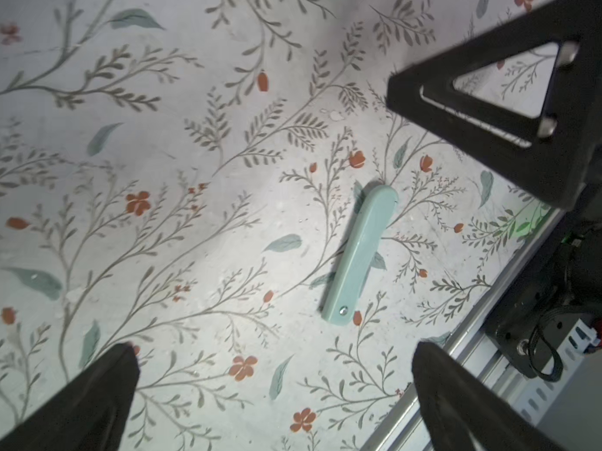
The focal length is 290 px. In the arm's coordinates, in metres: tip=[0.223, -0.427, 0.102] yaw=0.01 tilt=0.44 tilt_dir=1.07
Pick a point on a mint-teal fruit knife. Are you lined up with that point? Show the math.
Mint-teal fruit knife: at (382, 200)
Spot straight below the gripper: (250, 265)
Error right in the image ~ 0.087 m
Error up in the image ~ 0.037 m
Image right, in the arm's axes = (cos(yaw), sin(yaw)) = (cos(0.01), sin(0.01)) = (1.000, 0.010)
Image up, in the arm's axes = (-sin(yaw), cos(yaw)) = (-0.010, 1.000)
Move = error right * image right + error up * image up = 0.087 * (1.000, 0.010) + 0.037 * (-0.010, 1.000) = (0.087, 0.038) m
Goal = tip + move = (0.223, -0.427) + (0.087, 0.038) = (0.310, -0.389) m
Length of the move = sqrt(0.087**2 + 0.038**2) = 0.095 m
Lined up (within 0.02 m)? 0.095 >= 0.02, so no
